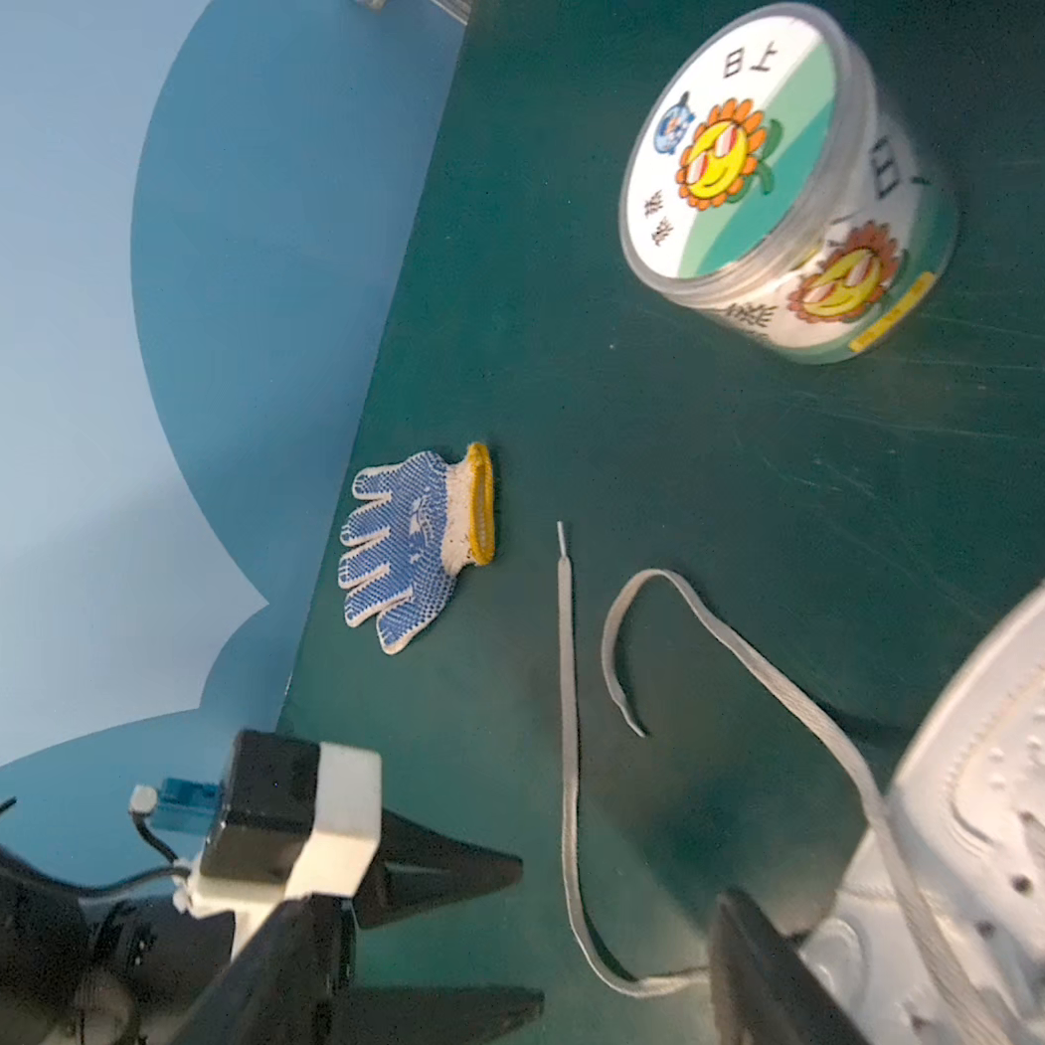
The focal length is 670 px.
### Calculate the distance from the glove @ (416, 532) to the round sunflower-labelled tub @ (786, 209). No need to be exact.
Around 34 centimeters, point to point.

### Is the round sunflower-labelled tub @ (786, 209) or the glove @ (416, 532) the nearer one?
The round sunflower-labelled tub, it seems.

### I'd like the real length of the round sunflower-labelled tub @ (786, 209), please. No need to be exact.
Around 11 centimeters, longest side.

